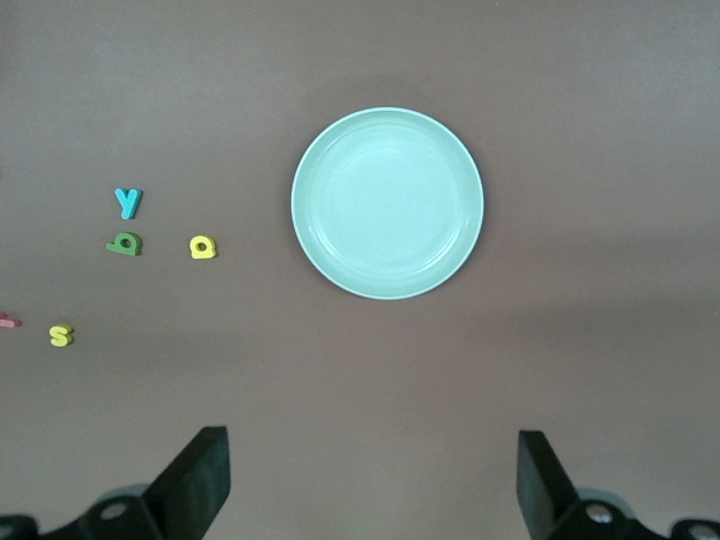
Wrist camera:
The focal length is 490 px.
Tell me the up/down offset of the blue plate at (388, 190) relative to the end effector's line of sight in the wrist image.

9.3 centimeters up.

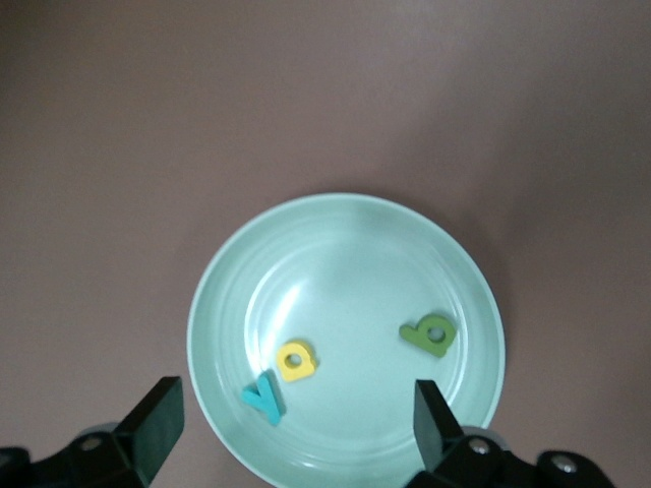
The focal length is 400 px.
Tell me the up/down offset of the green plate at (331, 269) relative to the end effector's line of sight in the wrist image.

3.2 centimeters up.

